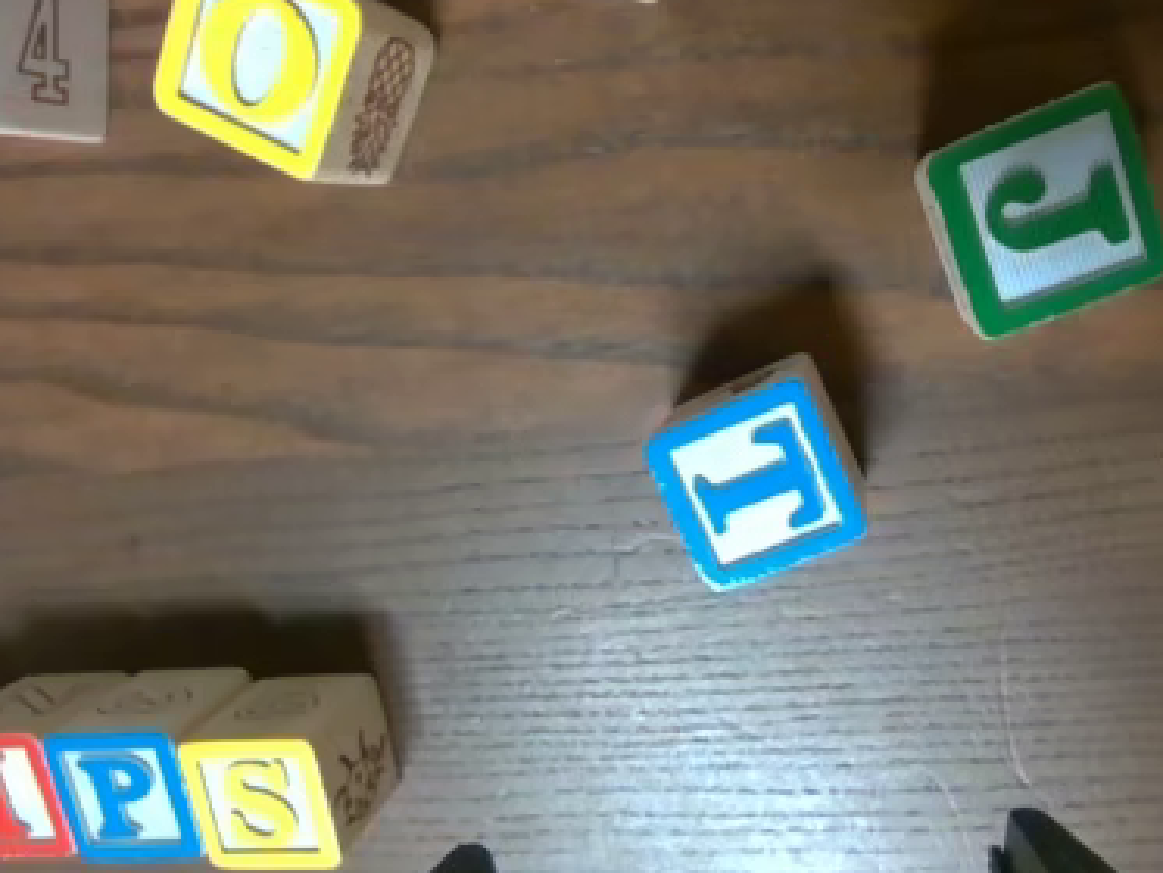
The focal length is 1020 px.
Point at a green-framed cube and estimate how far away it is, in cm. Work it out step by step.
Position in the image: (1036, 188)
Edge pixels: (939, 254), (1146, 175)
Apparent size = √((1146 − 939)² + (254 − 175)²) = 222 px
Actual size ≈ 3.2 cm
Distance = focal length × actual size / apparent size = 1020 × 3.2 / 222 = 14.7 cm
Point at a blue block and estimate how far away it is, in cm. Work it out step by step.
Position in the image: (746, 463)
Edge pixels: (674, 517), (842, 442)
Apparent size = √((842 − 674)² + (517 − 442)²) = 184 px
Actual size ≈ 3.1 cm
Distance = focal length × actual size / apparent size = 1020 × 3.1 / 184 = 17.2 cm
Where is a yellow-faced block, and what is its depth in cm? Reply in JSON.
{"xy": [254, 777], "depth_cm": 20.1}
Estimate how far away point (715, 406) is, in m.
0.173
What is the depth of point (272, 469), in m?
0.215
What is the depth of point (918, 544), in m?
0.202
